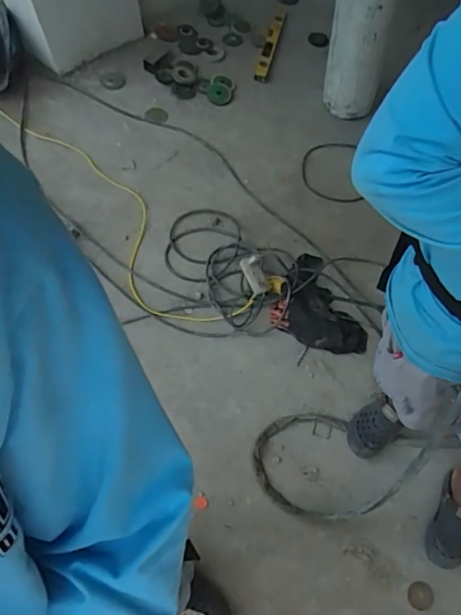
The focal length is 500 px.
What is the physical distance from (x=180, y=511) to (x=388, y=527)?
3.703 ft

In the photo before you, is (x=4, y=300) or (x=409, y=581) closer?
(x=4, y=300)

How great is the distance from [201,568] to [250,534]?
0.15 meters

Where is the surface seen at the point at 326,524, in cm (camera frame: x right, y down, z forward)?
(26.9, 59.3, 127.8)

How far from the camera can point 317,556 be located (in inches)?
48.85

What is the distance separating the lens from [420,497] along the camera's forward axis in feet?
4.14

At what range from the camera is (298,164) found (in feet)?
6.41

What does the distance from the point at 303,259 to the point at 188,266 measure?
0.39 meters

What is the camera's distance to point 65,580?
315 millimetres

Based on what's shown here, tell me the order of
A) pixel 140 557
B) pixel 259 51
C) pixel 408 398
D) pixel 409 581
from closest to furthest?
pixel 140 557 → pixel 408 398 → pixel 409 581 → pixel 259 51

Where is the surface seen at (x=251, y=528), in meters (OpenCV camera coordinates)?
(0.065, 0.600, 1.299)

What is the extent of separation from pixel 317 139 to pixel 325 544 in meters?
1.51

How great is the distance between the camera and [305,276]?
159.9cm

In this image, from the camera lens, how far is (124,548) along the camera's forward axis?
1.090 feet

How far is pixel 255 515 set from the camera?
131.6cm

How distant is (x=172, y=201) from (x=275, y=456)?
1015 millimetres

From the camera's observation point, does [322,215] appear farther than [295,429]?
Yes

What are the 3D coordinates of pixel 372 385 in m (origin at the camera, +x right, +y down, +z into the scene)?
(0.440, 0.240, 1.439)

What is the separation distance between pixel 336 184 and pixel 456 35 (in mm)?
1468

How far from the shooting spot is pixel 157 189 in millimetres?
1931

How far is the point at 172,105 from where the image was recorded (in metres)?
2.16

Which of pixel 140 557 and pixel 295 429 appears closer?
pixel 140 557

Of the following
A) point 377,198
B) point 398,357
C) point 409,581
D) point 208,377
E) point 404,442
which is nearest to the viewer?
point 377,198
